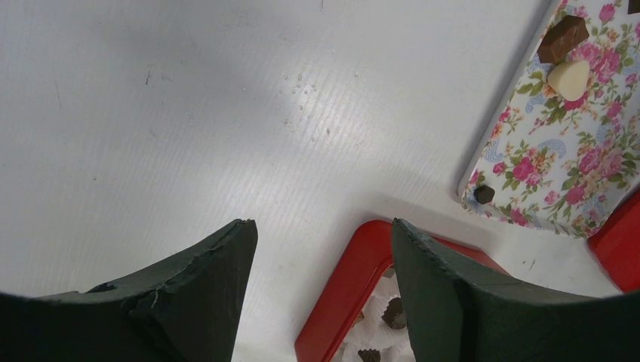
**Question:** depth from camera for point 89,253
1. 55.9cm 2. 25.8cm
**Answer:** 2

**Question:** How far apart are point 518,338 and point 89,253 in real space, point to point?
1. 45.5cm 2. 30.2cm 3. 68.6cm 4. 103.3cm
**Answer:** 2

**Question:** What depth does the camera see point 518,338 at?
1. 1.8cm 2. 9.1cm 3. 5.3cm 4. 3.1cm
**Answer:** 3

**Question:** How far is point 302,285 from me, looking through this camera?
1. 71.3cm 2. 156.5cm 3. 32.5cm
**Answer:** 3

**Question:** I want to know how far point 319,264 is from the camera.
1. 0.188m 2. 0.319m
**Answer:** 2

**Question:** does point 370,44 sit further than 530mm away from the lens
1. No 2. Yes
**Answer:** 1

